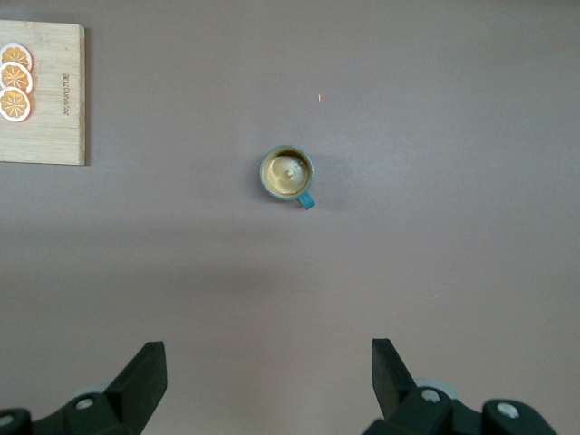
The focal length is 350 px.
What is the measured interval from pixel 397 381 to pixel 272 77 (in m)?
0.578

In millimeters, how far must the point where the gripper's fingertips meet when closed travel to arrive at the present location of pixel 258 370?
540

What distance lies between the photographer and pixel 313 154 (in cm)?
61.6

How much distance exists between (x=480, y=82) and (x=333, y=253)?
0.389 metres

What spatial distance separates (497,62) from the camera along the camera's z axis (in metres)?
0.595

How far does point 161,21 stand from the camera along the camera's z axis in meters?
0.600

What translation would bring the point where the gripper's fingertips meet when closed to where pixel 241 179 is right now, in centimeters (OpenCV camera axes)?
(-7.9, -12.9, 45.8)

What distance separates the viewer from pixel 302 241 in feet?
2.065

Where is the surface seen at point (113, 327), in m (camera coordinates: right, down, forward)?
(-0.334, 0.203, 0.651)

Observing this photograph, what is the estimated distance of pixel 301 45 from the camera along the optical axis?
0.599m

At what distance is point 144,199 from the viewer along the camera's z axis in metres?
0.628

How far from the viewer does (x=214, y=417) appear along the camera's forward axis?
0.663 meters

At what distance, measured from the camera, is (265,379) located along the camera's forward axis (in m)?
0.654

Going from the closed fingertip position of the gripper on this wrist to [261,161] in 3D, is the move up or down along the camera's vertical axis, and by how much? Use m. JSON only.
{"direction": "up", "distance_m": 0.160}

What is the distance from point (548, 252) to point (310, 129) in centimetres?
48.0

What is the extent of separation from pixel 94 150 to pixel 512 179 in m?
0.742

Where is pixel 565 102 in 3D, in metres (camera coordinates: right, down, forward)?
(0.470, -0.200, 0.598)

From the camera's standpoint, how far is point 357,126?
0.610m

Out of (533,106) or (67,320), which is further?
(67,320)

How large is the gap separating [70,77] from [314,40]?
424mm

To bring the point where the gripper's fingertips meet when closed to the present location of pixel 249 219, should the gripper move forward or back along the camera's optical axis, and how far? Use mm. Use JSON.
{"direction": "forward", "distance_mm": 464}

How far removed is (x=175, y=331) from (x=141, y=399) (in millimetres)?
566

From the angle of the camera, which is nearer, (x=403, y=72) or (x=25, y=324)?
(x=403, y=72)

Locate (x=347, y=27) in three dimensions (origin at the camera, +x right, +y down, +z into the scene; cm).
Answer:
(9.4, -32.7, 59.5)

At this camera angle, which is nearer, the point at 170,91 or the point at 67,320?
the point at 170,91
